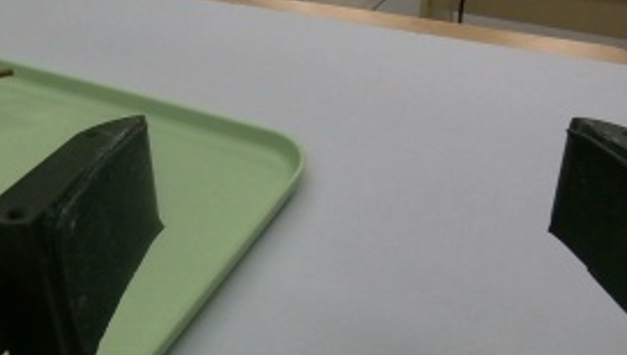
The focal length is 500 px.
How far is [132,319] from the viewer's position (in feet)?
0.674

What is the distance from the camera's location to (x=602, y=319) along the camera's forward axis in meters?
0.205

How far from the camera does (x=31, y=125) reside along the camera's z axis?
0.323 m

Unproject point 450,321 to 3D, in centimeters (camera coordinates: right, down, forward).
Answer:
(5.7, 5.9, 20.6)

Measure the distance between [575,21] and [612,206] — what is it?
4.986 ft

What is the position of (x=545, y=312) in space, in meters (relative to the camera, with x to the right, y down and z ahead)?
(0.097, 0.057, 0.209)

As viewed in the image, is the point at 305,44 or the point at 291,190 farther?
the point at 305,44

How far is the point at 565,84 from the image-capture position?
377mm

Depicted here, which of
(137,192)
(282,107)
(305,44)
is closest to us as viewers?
(137,192)

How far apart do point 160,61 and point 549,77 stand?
0.313 meters

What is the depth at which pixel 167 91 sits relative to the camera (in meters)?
0.369

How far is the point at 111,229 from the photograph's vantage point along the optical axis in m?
0.085

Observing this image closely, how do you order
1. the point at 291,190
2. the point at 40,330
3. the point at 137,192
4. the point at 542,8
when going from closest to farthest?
the point at 40,330 → the point at 137,192 → the point at 291,190 → the point at 542,8

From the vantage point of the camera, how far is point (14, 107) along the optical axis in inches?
13.41

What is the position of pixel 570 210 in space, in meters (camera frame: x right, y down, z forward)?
(0.053, 0.007, 0.102)

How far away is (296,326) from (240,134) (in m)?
0.135

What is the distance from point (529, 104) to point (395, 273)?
19.5cm

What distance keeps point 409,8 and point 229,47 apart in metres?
2.042

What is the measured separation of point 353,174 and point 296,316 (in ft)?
0.341

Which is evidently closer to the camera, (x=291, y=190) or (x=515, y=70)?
(x=291, y=190)

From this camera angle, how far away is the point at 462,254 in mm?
236

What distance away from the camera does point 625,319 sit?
0.669ft

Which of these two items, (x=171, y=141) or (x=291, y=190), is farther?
(x=171, y=141)
